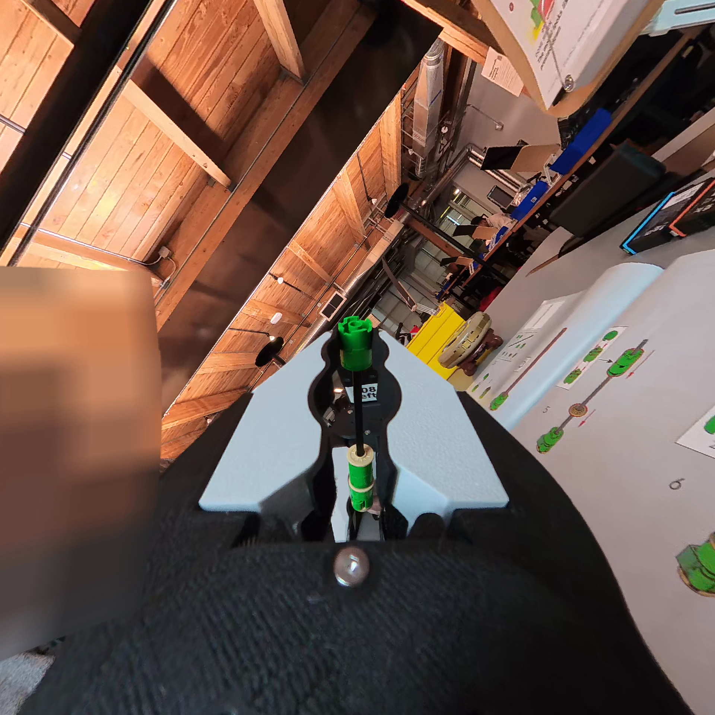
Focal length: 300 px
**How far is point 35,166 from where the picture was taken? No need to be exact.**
roughly 6 feet

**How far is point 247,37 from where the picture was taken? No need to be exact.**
roughly 8 feet

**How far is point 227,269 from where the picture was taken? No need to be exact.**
roughly 10 feet

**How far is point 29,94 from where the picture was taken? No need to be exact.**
roughly 6 feet

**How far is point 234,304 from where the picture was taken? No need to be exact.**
roughly 10 feet

